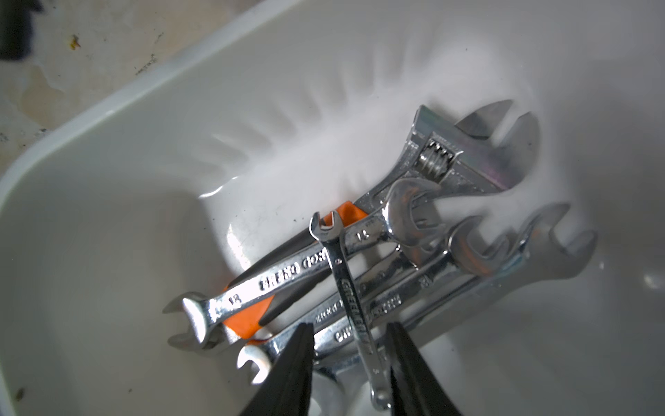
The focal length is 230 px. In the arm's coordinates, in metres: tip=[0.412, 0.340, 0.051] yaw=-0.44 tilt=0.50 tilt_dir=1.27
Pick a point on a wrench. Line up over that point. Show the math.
Wrench: at (361, 331)
Where the gripper would land: (339, 316)
Offset right in the image ≈ 0.010 m
Offset up in the image ≈ 0.006 m, ignoring height (the point only appears below the landing spot because of the viewpoint)
Image right, in the arm's axes = (cos(yaw), sin(yaw)) = (cos(-0.44), sin(-0.44)) = (0.905, -0.426)
Image up, in the arm's axes = (-sin(yaw), cos(yaw)) = (0.426, 0.905)
Move = offset right × image right + offset up × image up = 0.010 × (0.905, -0.426) + 0.006 × (0.426, 0.905) = (0.012, 0.001) m
New position = tip + move = (0.412, 0.340) + (0.012, 0.001) = (0.424, 0.341) m
Distance to move = √(0.012² + 0.001²) = 0.012 m
Lined up before moving (within 0.02 m)? 0.012 < 0.02, so yes
